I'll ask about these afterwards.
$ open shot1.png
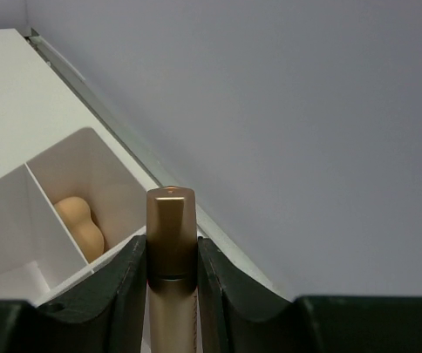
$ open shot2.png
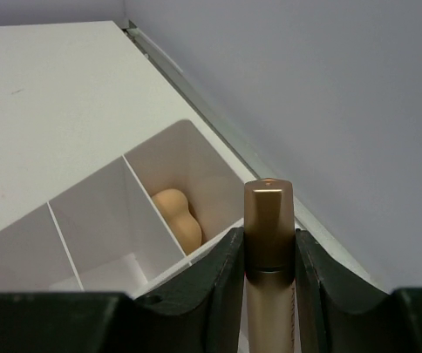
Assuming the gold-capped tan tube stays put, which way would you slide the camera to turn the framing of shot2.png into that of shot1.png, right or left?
right

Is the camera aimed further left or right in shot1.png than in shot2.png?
right

